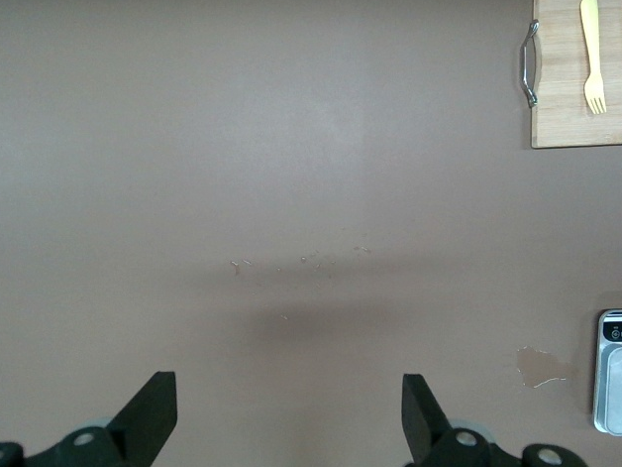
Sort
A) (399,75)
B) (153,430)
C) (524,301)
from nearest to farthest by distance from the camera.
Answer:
(153,430)
(399,75)
(524,301)

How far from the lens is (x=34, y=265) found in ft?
1.966

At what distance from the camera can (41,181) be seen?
1.911 ft

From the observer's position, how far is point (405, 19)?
1.797 feet

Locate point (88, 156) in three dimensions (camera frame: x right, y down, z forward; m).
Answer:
(-0.334, -0.116, 0.577)

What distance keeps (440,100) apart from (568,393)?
51.5cm

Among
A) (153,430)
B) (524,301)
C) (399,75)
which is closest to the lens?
(153,430)

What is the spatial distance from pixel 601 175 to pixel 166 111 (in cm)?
65.9

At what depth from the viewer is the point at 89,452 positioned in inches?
3.88

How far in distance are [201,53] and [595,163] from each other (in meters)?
0.607

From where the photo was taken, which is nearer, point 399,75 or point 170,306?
point 399,75

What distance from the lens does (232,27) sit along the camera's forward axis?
21.71 inches

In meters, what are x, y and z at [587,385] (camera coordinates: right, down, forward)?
(0.452, 0.248, 0.614)

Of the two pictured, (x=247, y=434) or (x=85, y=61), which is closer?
(x=85, y=61)

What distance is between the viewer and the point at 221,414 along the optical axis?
628mm

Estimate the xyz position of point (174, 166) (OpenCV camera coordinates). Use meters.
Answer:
(-0.204, -0.101, 0.578)

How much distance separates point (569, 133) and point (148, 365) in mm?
738

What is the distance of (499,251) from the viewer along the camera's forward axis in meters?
0.589

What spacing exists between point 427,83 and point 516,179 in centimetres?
19.7

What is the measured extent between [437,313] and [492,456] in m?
0.531

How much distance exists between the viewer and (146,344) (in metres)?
0.614

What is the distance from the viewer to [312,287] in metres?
0.599
